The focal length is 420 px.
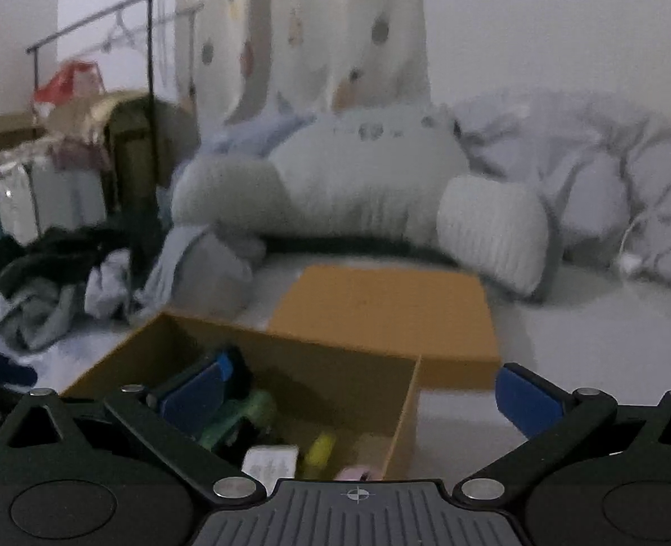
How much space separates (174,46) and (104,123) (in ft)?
1.653

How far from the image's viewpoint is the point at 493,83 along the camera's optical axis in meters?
1.294

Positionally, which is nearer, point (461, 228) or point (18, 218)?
point (461, 228)

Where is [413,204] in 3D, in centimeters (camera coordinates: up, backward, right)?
(13.0, -79.6, 14.9)

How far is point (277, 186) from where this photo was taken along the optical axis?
0.851 metres

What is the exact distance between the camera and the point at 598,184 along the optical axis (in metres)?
0.810

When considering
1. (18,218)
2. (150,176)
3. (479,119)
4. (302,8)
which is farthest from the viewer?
(150,176)

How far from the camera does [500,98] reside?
1.148 m

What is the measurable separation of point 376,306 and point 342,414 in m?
0.204

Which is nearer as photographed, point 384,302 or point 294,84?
point 384,302

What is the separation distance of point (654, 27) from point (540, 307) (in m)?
1.235

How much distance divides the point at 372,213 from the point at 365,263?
0.104m

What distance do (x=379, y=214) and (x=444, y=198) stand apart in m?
0.131

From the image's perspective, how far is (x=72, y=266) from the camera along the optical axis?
2.257 feet

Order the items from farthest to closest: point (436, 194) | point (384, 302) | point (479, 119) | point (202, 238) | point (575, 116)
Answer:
point (479, 119) > point (575, 116) > point (436, 194) > point (202, 238) > point (384, 302)

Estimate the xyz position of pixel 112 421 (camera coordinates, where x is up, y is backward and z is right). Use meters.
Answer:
(-0.032, -0.078, -0.048)

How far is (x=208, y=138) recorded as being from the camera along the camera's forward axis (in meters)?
1.704

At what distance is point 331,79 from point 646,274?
1.257m

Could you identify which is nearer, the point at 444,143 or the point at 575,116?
the point at 444,143

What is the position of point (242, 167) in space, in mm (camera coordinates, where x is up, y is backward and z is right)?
(211, -820, -187)

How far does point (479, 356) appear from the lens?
0.469 m

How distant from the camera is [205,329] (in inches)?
17.39

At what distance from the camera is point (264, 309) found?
70.8 centimetres
